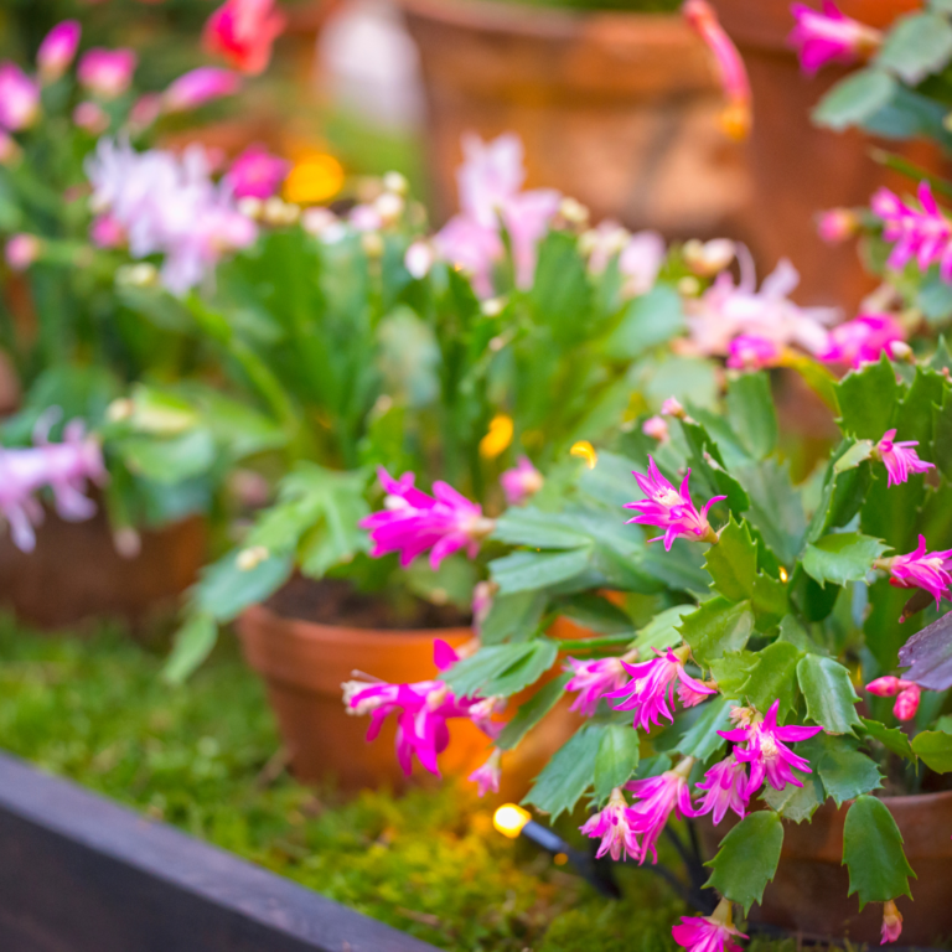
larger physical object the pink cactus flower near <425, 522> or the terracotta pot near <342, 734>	terracotta pot
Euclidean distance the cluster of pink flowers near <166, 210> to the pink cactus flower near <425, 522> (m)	0.300
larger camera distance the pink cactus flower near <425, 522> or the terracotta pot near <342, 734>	terracotta pot
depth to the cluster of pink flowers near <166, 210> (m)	0.832
